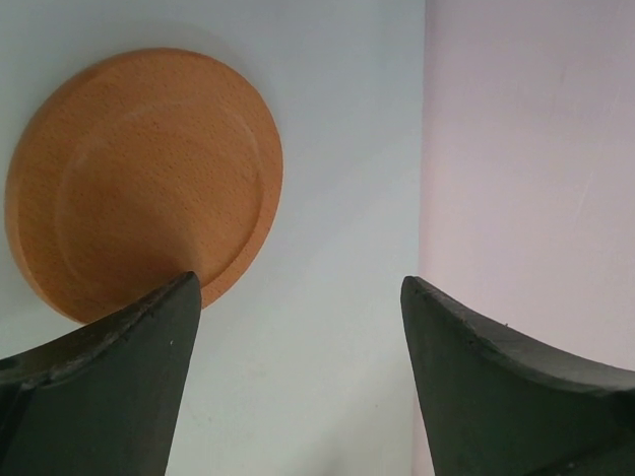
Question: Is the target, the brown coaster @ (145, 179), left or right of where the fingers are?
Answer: Left

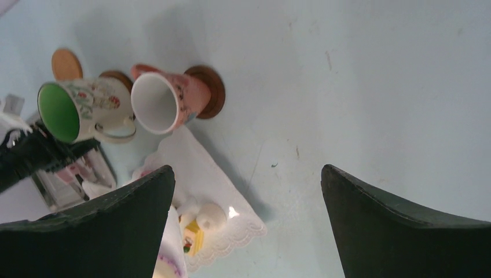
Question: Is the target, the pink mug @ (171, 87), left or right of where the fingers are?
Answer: Left

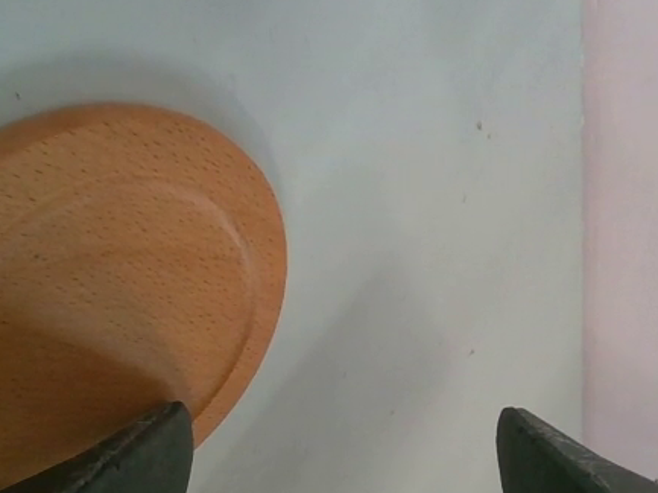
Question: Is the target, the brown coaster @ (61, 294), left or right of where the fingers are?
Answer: Left

